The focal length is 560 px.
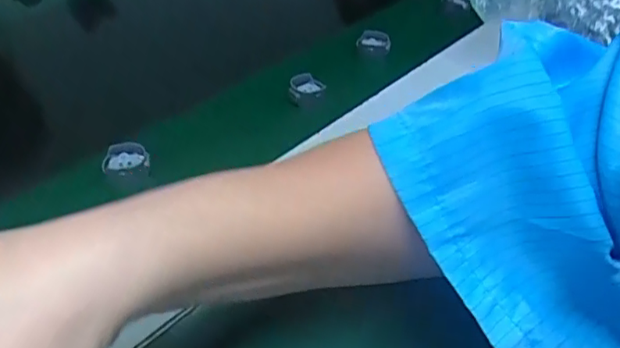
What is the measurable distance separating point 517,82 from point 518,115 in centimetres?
1.3

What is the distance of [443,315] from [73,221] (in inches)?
6.58

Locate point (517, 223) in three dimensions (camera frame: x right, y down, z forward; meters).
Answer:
(0.085, 0.020, 0.227)

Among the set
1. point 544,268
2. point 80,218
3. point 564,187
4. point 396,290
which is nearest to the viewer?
point 80,218

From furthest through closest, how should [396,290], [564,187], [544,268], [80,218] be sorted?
1. [396,290]
2. [544,268]
3. [564,187]
4. [80,218]

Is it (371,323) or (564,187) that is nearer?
(564,187)

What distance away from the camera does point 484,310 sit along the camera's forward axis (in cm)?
21.7

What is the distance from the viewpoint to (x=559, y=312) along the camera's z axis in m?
0.23

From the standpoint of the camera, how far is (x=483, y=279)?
22.4 centimetres

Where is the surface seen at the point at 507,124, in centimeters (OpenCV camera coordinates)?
(7.7, -1.9, 21.6)

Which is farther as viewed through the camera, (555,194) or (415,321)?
(415,321)

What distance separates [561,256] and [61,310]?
188 millimetres

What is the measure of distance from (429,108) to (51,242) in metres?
0.15

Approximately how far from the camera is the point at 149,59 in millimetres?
1524

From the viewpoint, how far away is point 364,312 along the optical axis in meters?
0.25

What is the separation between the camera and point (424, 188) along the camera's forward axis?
8.58 inches

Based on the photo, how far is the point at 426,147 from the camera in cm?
21.7

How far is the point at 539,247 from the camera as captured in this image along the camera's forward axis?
0.23 meters

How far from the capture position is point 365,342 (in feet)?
0.83

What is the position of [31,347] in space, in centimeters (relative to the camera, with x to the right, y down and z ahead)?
(-7.3, 4.5, 14.5)

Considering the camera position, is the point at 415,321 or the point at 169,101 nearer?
the point at 415,321

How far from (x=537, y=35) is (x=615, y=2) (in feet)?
0.55

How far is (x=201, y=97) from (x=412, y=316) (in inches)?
51.32
